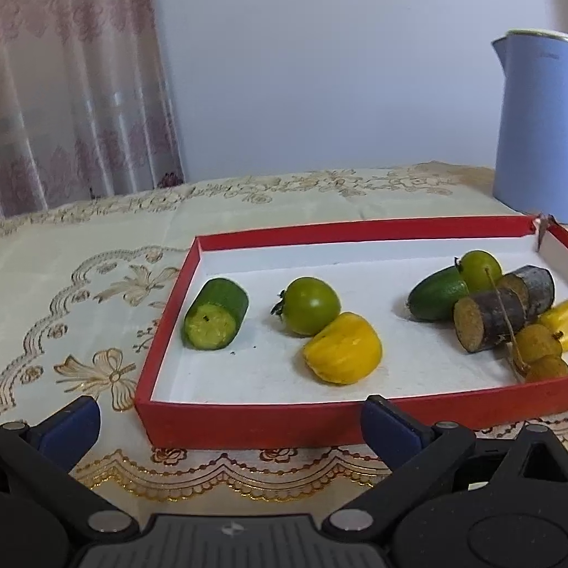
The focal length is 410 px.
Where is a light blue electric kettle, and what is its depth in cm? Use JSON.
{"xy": [551, 167], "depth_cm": 34.9}
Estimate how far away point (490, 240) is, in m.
0.301
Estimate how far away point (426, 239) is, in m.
0.308
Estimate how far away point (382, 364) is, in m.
0.219
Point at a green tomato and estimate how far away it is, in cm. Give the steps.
Location: (309, 303)
Edges: (286, 327), (328, 284)
Size in pixels = √((328 − 286)² + (327 − 284)²) = 60 px
Physical size ≈ 3.5 cm
Depth = focal length × physical size / size in pixels = 410 × 3.5 / 60 = 23.9 cm
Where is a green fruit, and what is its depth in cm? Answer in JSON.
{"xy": [432, 301], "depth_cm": 23.3}
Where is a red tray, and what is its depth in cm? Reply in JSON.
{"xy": [426, 368], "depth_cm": 21.1}
